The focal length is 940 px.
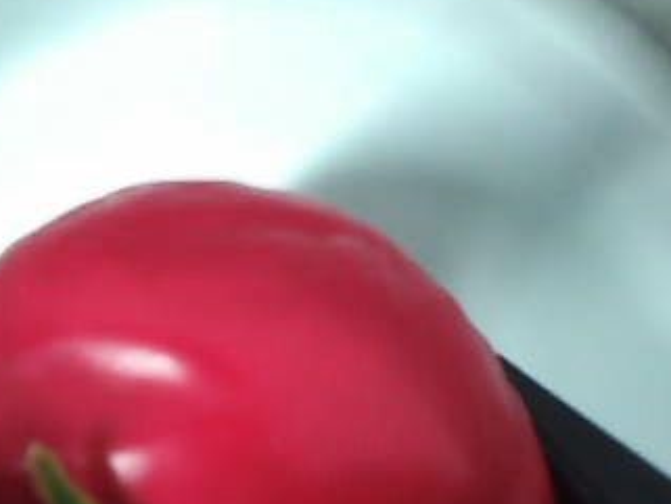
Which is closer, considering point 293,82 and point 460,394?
point 460,394

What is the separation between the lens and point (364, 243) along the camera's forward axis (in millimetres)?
81

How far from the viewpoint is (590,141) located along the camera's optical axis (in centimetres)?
15.6

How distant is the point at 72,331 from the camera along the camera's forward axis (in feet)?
0.234

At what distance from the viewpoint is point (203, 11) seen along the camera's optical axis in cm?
16.2

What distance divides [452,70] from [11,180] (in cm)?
8.1

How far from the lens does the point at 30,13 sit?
159 mm

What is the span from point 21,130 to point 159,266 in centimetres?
10.6

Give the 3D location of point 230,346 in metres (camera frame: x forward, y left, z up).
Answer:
(0.070, 0.008, -0.007)

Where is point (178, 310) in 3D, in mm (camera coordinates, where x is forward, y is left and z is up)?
(71, 12, -4)

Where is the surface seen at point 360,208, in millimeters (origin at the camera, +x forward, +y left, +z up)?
(164, -4, 8)

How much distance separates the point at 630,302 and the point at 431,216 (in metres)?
0.034

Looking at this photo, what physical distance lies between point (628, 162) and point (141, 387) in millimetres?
107

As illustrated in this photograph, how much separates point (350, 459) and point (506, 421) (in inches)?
0.66

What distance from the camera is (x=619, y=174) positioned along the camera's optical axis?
0.156m

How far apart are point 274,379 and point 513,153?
0.100 m

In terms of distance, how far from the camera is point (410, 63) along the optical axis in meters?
0.160

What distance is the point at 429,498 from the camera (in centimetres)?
7.3

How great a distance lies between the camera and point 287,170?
0.165m

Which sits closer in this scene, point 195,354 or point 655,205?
point 195,354

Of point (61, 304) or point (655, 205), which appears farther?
point (655, 205)
